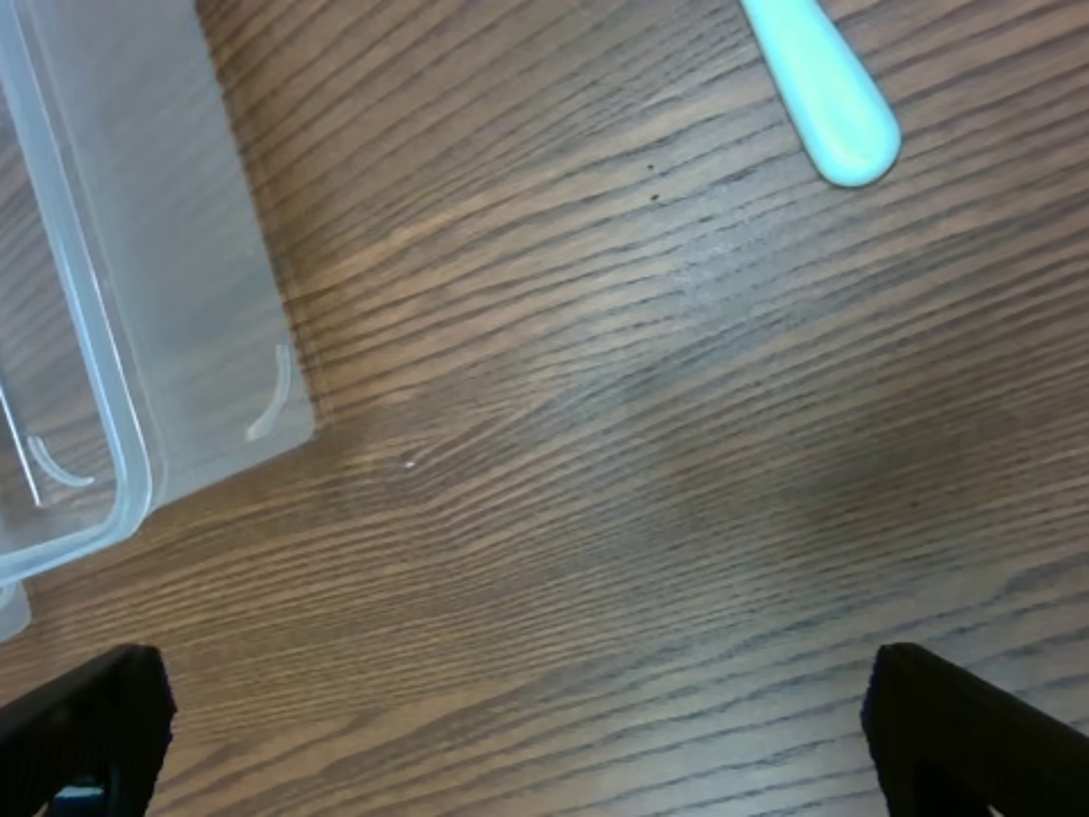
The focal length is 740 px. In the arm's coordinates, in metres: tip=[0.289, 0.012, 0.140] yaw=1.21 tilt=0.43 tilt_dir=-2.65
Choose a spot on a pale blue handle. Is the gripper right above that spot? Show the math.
Pale blue handle: at (845, 121)
Going straight down, the gripper lands at: (662, 449)
Offset right in the image ≈ 0.046 m
Offset up in the image ≈ 0.095 m
Image right, in the arm's axes = (cos(yaw), sin(yaw)) = (cos(1.21), sin(1.21)) = (0.353, 0.936)
Image up, in the arm's axes = (-sin(yaw), cos(yaw)) = (-0.936, 0.353)
Move = offset right · image right + offset up · image up = 0.046 · (0.353, 0.936) + 0.095 · (-0.936, 0.353) = (-0.073, 0.077) m
Goal = tip + move = (0.289, 0.012) + (-0.073, 0.077) = (0.216, 0.089) m
Length of the move = √((-0.073)² + 0.077²) = 0.106 m
Lined up (within 0.02 m)? 0.106 ≥ 0.02, so no
